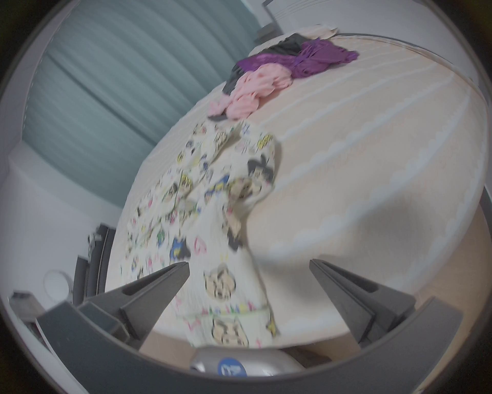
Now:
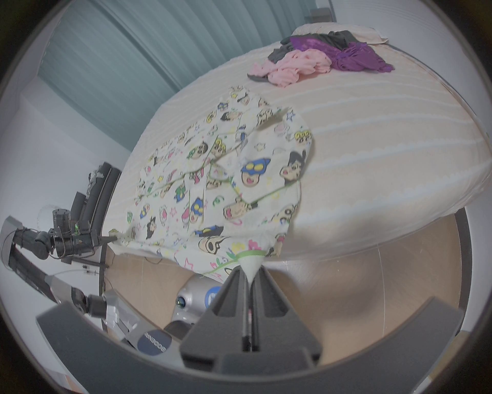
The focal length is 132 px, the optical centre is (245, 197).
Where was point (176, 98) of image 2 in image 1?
[153, 152]
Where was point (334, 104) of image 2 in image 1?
[311, 121]
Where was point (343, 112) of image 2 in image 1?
[327, 128]
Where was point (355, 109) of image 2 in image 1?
[341, 118]
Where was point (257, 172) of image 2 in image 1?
moved
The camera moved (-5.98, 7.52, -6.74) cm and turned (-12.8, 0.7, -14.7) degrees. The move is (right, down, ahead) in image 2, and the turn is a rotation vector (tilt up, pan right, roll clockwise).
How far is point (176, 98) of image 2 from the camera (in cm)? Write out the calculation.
Same point in image 1: (153, 152)
Lens distortion: too large to triangulate
Depth by eye: about 90.7 cm
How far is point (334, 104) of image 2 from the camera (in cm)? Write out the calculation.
Same point in image 1: (311, 121)
Lens distortion: too large to triangulate
Depth by eye: about 22.1 cm
